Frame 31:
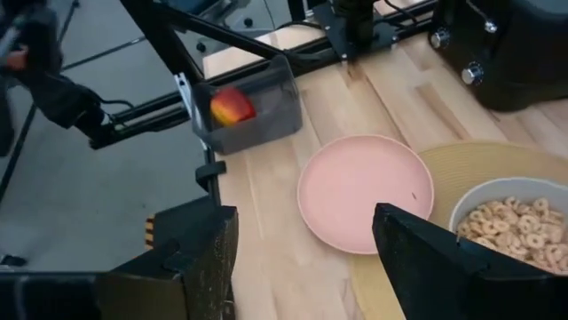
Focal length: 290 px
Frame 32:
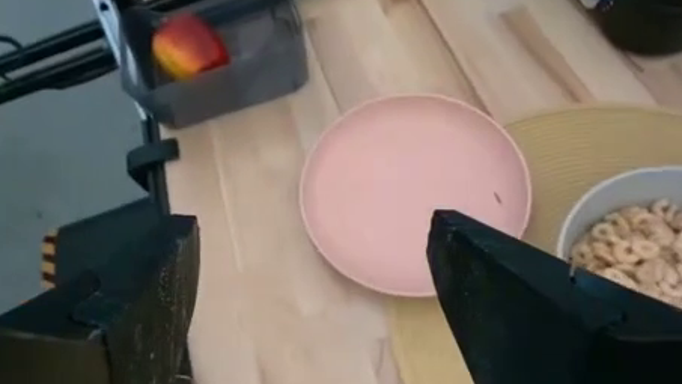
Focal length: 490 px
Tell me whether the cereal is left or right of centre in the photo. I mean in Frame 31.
right
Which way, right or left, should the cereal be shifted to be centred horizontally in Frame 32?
left
